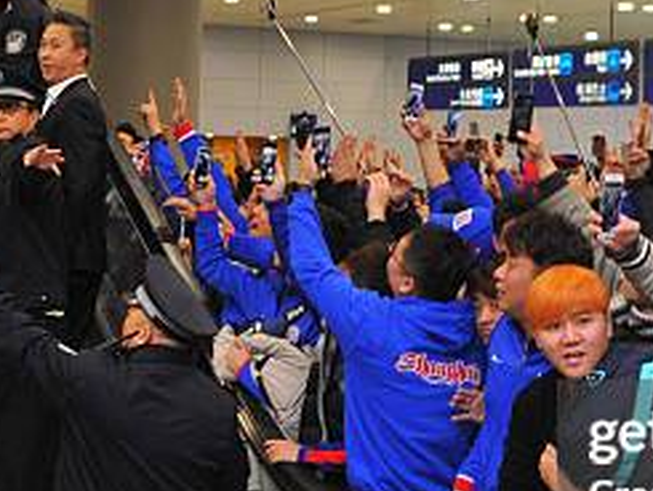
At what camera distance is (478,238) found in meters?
5.73

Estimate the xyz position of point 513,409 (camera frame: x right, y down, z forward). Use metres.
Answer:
(0.45, 0.40, 4.21)

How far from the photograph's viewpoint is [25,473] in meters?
5.13

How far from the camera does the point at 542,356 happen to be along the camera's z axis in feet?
14.3

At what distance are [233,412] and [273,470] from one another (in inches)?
41.4

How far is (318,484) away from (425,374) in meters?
0.54

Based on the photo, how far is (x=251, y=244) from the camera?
22.0 ft

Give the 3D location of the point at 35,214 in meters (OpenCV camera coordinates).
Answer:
(-0.90, -0.09, 5.45)

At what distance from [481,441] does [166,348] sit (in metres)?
0.86

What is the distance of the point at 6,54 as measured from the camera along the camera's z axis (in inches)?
245

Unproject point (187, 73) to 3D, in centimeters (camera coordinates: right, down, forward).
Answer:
(-109, -135, 1385)

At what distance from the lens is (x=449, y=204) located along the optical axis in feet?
20.6

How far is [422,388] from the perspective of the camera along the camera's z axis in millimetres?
4869

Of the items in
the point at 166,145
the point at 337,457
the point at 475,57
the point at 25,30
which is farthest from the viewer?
the point at 475,57

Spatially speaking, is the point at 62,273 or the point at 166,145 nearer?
the point at 62,273

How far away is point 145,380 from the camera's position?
4275 millimetres

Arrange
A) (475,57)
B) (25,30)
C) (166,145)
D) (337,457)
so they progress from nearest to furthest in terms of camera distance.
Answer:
(337,457)
(25,30)
(166,145)
(475,57)

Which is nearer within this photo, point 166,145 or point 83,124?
point 83,124

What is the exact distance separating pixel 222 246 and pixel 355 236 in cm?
117

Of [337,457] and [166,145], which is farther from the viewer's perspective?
[166,145]

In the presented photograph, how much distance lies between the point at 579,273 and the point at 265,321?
2.44 metres

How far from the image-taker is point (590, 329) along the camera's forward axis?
405 cm

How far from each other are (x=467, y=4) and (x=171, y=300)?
1864 centimetres
